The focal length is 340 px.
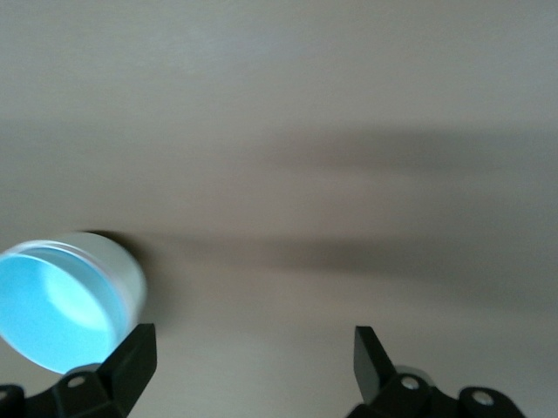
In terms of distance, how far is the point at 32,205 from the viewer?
30.5 cm

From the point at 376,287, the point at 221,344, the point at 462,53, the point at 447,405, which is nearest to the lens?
the point at 447,405

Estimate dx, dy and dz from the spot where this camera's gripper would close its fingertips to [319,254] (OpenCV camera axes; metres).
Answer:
(0.044, -0.021, 0.128)

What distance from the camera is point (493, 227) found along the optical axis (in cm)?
26.8

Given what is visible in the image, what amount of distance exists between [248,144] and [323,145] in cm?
5.8

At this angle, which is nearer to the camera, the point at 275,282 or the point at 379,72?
the point at 379,72

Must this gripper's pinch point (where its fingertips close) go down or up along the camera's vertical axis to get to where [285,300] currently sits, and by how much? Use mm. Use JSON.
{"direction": "down", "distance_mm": 24}

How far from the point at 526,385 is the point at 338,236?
0.760 feet

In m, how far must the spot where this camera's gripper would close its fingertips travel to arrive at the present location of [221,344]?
0.193

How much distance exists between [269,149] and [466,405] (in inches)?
8.26

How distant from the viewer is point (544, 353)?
0.983 ft

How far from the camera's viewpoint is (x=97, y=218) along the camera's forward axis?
0.303 meters

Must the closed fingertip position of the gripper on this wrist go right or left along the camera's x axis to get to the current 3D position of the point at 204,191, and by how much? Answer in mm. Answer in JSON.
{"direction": "left", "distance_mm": 54}

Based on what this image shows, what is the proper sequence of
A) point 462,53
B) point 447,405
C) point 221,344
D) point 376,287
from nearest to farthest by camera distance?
point 447,405, point 462,53, point 376,287, point 221,344

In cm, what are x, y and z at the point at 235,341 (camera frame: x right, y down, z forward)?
(-4.5, 13.0, 33.2)

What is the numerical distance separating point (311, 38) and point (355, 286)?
0.668 feet

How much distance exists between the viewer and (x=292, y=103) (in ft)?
0.829

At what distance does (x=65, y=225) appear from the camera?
309 mm

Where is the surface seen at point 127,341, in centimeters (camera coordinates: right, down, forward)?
(-5.9, 5.1, 12.9)

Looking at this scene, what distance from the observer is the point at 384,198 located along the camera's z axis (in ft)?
0.883

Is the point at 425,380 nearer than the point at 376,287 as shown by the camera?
Yes

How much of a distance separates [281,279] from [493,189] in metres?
0.188

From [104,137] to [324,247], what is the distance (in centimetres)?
20.6

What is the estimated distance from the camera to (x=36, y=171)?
0.294 metres

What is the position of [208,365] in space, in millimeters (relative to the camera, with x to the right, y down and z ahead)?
(-75, 160, 346)

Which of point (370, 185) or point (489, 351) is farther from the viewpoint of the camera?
point (489, 351)

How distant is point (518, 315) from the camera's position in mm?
290
